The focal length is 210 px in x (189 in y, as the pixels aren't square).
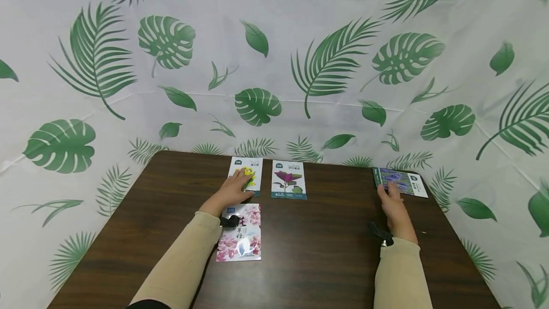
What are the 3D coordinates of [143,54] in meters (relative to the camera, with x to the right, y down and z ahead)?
(-0.346, -0.292, 0.538)

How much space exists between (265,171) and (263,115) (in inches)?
8.67

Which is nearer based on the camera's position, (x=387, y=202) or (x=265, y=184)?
(x=387, y=202)

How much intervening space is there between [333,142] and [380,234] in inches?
13.68

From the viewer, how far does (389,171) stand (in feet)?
2.636

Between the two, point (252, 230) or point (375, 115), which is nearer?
point (252, 230)

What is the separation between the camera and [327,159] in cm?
79.3

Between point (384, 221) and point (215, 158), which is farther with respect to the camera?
point (215, 158)

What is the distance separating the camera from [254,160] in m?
0.765

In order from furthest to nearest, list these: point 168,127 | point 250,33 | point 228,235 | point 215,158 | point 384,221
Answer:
point 215,158 → point 168,127 → point 384,221 → point 228,235 → point 250,33

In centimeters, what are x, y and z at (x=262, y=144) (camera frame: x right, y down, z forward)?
(-4.4, -4.2, 75.6)

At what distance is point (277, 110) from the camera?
0.648 metres

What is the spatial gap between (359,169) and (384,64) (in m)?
0.423

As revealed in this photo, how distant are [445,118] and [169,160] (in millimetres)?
927

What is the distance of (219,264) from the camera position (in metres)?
0.510

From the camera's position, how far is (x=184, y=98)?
2.057ft

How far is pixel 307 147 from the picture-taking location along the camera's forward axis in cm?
76.1

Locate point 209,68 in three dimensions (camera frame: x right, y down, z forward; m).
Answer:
(-0.178, -0.263, 0.564)

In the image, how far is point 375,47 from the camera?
1.656 ft

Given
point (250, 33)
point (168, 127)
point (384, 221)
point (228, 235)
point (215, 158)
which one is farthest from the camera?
point (215, 158)

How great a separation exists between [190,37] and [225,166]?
0.450 metres

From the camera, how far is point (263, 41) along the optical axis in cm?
50.8

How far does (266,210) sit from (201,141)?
14.41 inches
